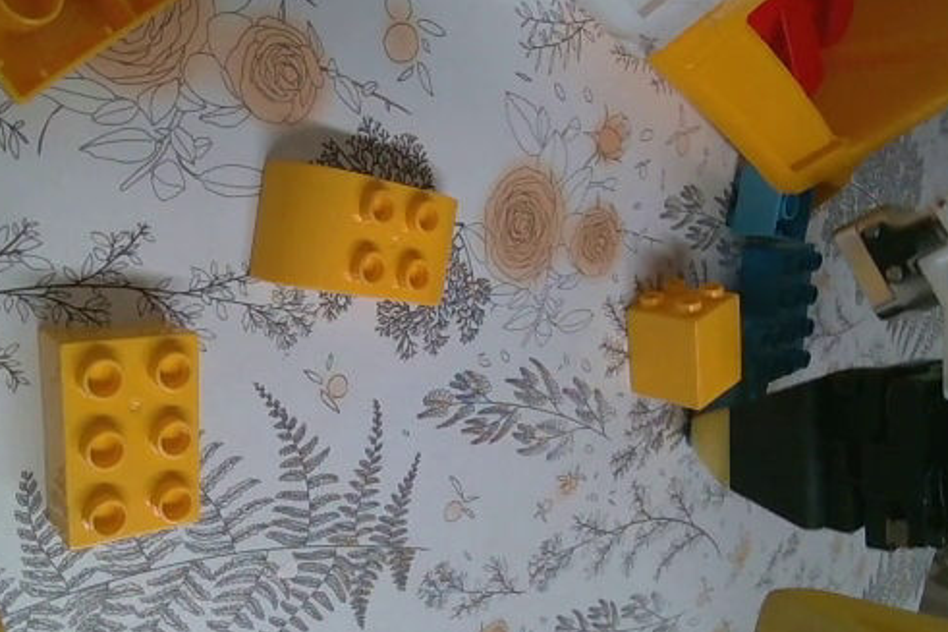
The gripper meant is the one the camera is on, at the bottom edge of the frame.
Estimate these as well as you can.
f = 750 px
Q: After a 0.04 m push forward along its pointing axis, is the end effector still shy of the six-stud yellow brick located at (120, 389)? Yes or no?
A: Yes.
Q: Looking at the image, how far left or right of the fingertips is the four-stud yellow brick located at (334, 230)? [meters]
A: Left by 0.010 m.
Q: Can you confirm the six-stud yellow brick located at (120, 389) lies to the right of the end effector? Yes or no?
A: No.
